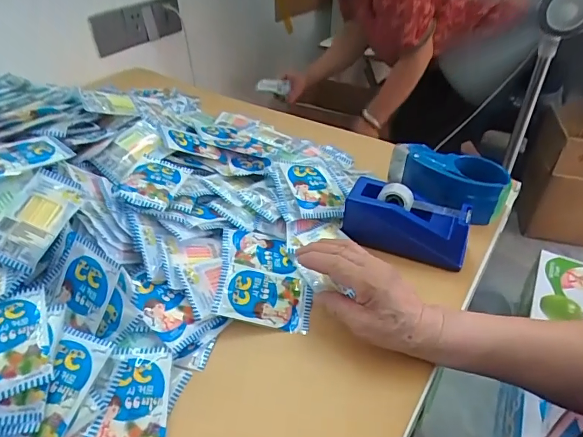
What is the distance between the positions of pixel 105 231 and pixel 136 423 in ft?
0.613

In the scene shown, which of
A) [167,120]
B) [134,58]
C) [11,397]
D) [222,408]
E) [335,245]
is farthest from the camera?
[134,58]

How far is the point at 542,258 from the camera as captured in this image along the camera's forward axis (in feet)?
3.680

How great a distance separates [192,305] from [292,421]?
14.8 centimetres

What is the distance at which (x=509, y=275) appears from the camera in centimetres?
132.8

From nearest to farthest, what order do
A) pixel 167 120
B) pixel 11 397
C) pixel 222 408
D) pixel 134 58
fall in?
pixel 11 397
pixel 222 408
pixel 167 120
pixel 134 58

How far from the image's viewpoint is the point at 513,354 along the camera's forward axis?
0.392 m

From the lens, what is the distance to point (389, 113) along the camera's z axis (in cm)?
116.0

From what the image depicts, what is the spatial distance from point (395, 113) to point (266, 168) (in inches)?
27.93

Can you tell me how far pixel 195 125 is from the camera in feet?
2.140

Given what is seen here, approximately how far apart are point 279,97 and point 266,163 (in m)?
0.760

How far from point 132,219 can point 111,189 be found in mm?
54

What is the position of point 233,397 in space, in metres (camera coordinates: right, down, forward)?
(-0.054, 0.169, 0.402)

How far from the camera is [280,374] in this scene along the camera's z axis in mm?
414

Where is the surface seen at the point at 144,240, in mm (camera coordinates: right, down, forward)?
(-158, 23, 457)

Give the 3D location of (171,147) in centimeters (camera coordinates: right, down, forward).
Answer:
(-15.5, -9.2, 55.0)

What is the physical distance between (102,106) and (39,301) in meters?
0.306

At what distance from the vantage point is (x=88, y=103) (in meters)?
0.591

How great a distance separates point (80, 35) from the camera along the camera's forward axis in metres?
0.973

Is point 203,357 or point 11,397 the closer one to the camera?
point 11,397

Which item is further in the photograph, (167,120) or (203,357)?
(167,120)

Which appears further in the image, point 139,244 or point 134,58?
point 134,58

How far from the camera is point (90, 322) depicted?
397mm
